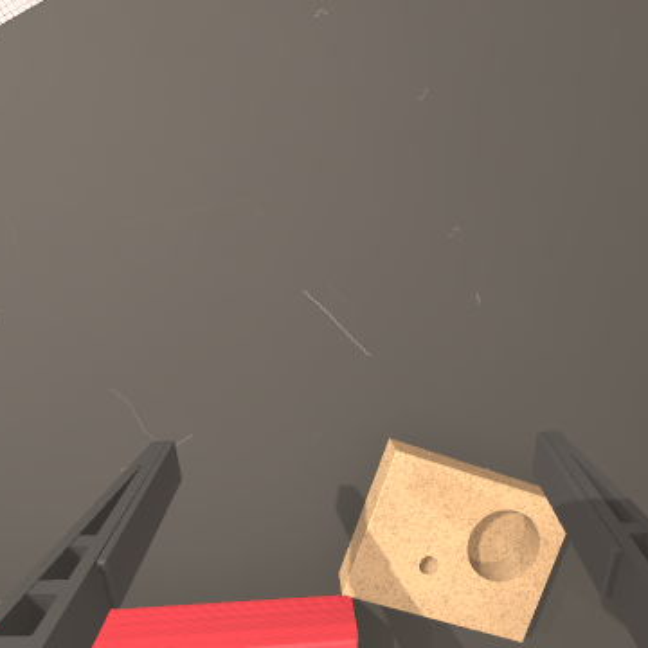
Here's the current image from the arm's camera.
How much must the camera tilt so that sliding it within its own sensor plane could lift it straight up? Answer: 83 deg
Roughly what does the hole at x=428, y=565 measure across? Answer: 7mm
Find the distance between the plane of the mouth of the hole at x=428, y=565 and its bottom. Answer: 6mm
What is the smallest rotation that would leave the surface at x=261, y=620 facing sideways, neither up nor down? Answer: 0 deg
